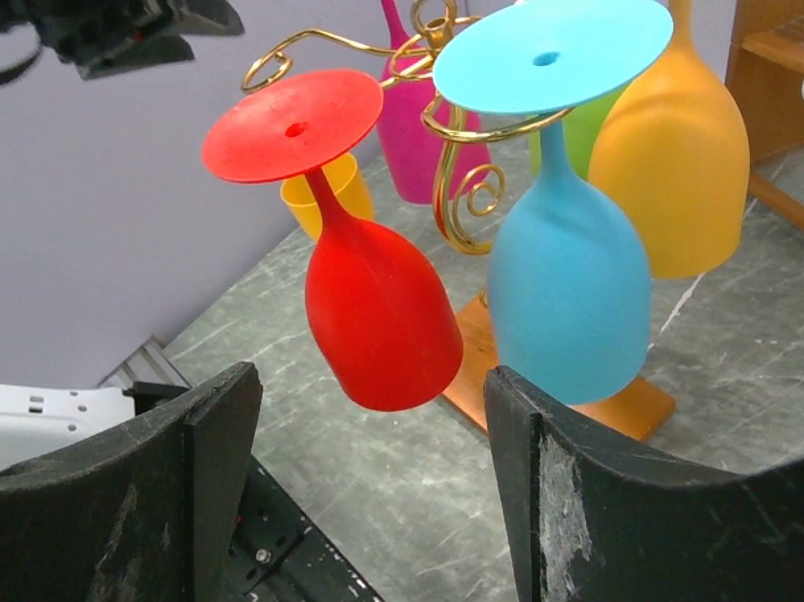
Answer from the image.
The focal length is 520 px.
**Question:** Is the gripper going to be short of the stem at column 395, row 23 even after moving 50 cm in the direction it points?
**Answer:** no

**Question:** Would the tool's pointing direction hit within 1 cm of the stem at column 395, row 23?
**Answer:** no

